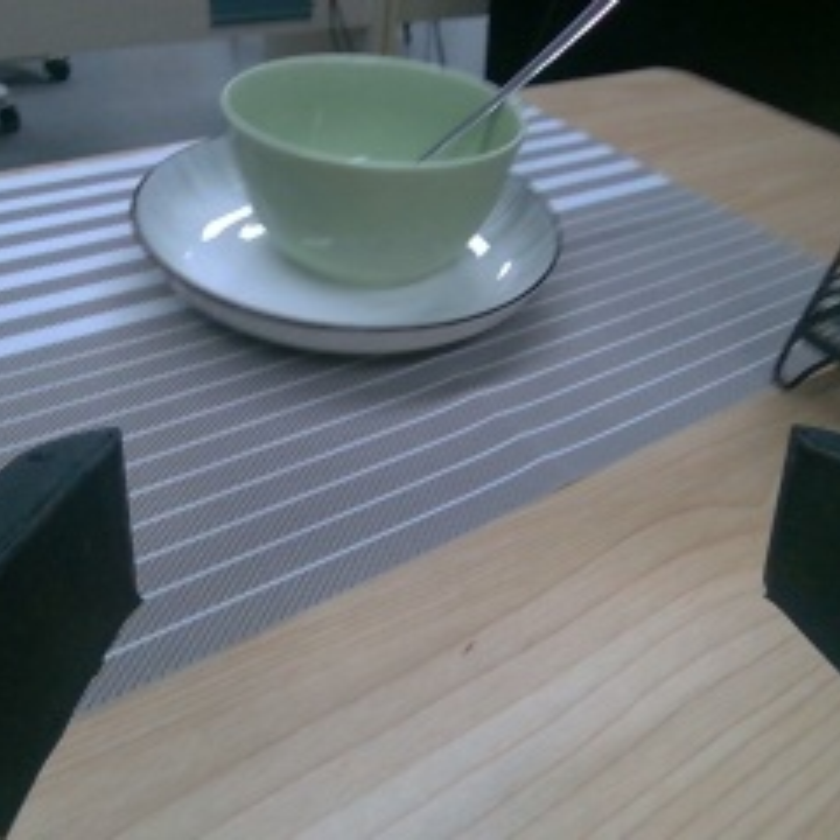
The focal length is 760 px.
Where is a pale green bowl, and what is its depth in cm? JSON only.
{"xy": [369, 215], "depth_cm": 27.4}
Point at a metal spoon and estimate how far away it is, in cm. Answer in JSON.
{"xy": [561, 43], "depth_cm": 31.5}
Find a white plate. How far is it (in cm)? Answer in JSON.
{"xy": [271, 316], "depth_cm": 25.9}
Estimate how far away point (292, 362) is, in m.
0.293
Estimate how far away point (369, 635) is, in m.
0.208
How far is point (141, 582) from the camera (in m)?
0.215
